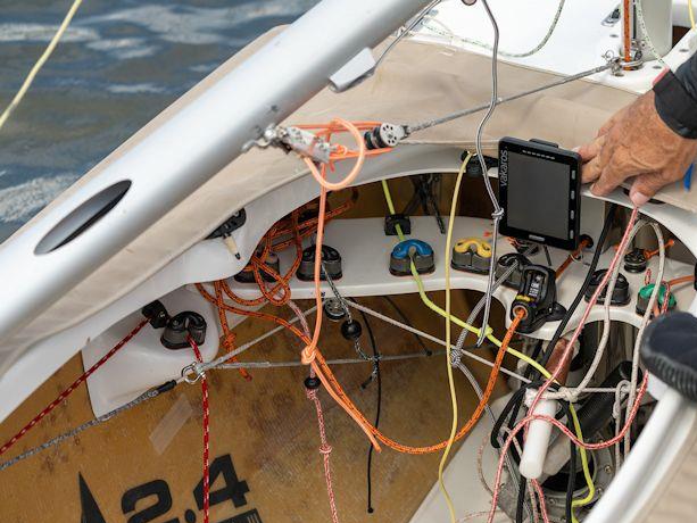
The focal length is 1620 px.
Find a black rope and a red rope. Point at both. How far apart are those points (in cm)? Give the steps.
Black rope: at (379, 409), depth ≈ 208.5 cm
Red rope: at (326, 465), depth ≈ 180.5 cm
Gap in the image plane ≈ 6.3 cm
Depth gap = 208.5 - 180.5 = 28.0 cm
Total distance = √(gap in the image plane² + depth gap²) = √(6.3² + 28.0²) = 28.7 cm
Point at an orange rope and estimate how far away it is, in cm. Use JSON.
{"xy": [284, 291], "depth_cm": 177.2}
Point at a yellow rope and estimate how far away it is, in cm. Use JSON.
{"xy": [449, 382], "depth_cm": 211.5}
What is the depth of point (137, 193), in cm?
141.1
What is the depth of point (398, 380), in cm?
210.3
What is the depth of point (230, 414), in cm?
196.0
